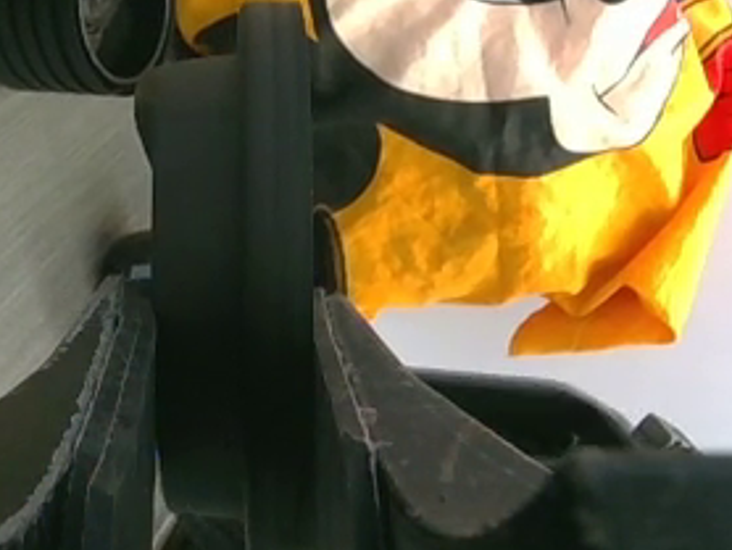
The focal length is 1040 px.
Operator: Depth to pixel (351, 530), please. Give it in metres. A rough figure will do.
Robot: 0.08 m
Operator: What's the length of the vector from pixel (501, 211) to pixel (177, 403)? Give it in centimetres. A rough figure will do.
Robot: 55 cm
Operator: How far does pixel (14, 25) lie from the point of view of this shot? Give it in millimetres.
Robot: 427 mm
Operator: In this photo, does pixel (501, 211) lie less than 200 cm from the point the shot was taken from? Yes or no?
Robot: yes
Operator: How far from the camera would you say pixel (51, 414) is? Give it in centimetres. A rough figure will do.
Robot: 9 cm
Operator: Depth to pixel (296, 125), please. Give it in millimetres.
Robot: 131 mm
